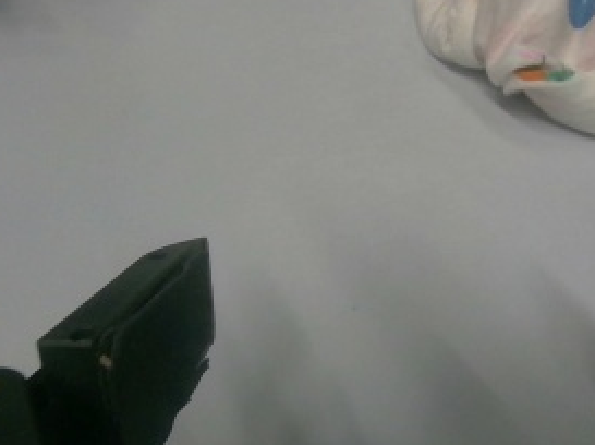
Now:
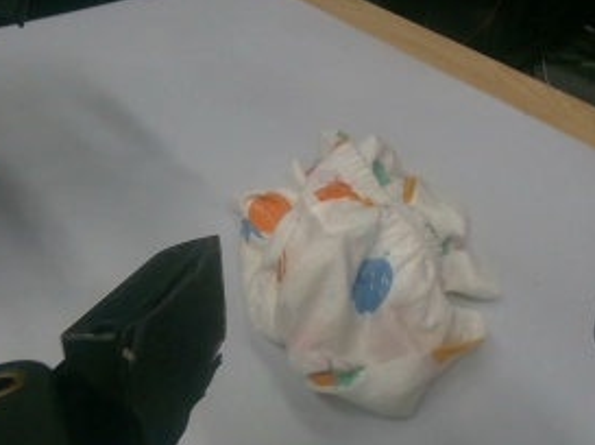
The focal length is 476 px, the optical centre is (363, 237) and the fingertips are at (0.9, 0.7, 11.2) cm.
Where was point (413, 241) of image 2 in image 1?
out of view
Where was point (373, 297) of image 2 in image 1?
[588, 7]
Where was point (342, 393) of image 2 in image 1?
[551, 91]
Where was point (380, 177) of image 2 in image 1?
out of view
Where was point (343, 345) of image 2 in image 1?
[555, 47]
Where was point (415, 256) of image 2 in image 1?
out of view
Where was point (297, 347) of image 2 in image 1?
[502, 46]
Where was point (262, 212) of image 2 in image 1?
out of view
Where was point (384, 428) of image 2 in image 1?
[589, 150]
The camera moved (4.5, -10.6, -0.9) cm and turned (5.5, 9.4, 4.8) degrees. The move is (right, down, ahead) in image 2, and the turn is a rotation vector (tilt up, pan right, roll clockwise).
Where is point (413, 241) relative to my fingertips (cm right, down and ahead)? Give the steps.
In image 1: out of view, so can't triangulate
Depth by eye ~ 22.3 cm
Right of the camera = (x - centre x) * depth / focal length = (413 - 363) * 22.3 / 476 = 2.3 cm
Down from the camera = (y - centre y) * depth / focal length = (241 - 237) * 22.3 / 476 = 0.2 cm
Offset = (right, down, depth) - fingertips = (2.3, 0.2, 22.3) - (0.9, 0.7, 11.2) = (1.4, -0.5, 11.1) cm
Between the fingers? no
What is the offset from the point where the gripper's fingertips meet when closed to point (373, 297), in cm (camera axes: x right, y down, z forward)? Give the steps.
In image 1: (588, 7)
Lens distortion: small
Corrected for the turn = (588, 7) rotated by (-5.5, -9.4, -4.8) degrees = (476, 59)
Parallax in y = 59 - 297 = -238 px
Pixels from centre = 59 - 237 = -178 px
Depth = (focal length * move down - pixels from centre * move ahead) / parallax = (476 * (-10.6) - (-178) * (-0.9)) / (-238) = (-5045.6 - 160.2) / (-238) = -5205.8 / (-238) = 21.9 cm
Right of the camera = (x - centre x) * depth / focal length = (373 - 363) * 21.9 / 476 = 0.5 cm
Down from the camera = (y - centre y) * depth / focal length = (297 - 237) * 21.9 / 476 = 2.8 cm
Offset = (right, down, depth) - fingertips = (0.5, 2.8, 21.9) - (0.9, 0.7, 11.2) = (-0.4, 2.1, 10.7) cm
Between the fingers? no
